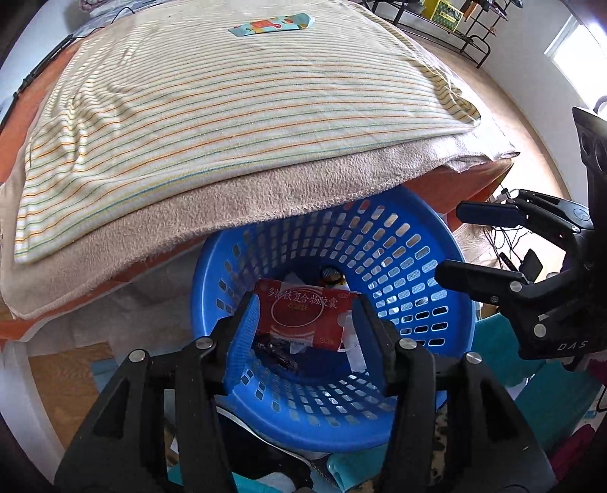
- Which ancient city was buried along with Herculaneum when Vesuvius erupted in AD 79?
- Pompeii was buried along with Herculaneum in that eruption.
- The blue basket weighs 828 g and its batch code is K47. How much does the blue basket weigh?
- The blue basket weighs 828 g.
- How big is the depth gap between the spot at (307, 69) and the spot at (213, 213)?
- Around 5.5 cm, I think.
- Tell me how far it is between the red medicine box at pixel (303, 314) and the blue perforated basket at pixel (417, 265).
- I get 15.9 cm.
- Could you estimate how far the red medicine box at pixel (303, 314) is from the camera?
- 30.1 cm or so.
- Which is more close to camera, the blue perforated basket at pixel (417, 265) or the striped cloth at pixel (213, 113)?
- That's the striped cloth.
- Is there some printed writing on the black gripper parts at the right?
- Yes, there is.
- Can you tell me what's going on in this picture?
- Black gripper fingers reach toward a blue plastic basket with a red box and other small items inside, next to a surface covered with a striped cloth over a beige towel.
